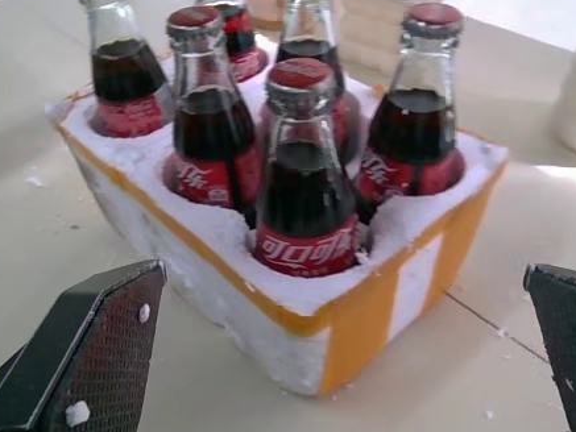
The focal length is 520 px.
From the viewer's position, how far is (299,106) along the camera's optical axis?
0.708ft

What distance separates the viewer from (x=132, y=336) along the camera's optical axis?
0.082 metres

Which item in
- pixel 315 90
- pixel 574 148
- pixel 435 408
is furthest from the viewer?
pixel 574 148

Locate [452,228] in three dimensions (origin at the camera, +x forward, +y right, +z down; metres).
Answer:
(0.288, 0.090, 0.007)

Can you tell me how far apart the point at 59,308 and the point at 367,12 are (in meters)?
0.548

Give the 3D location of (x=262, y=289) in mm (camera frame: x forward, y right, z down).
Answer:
(235, -11, 33)

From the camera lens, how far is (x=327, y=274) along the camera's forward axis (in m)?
0.253

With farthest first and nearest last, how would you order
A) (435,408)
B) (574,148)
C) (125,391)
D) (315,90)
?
(574,148), (435,408), (315,90), (125,391)

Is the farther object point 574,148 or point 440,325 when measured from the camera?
point 574,148

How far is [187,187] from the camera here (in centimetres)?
29.1

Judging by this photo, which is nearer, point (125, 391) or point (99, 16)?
point (125, 391)

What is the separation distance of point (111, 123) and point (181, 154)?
7.7 centimetres

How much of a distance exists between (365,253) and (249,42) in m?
0.208

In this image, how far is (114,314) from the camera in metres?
0.074

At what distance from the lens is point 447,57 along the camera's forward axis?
0.255 metres

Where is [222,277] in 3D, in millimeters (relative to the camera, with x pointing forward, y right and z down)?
(264, -34, 31)

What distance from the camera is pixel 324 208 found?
0.775ft

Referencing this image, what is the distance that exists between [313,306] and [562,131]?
14.29 inches

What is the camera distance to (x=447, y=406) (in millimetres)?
292

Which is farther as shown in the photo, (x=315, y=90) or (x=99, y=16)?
(x=99, y=16)

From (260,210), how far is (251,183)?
0.053 metres

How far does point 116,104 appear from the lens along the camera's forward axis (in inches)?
12.87
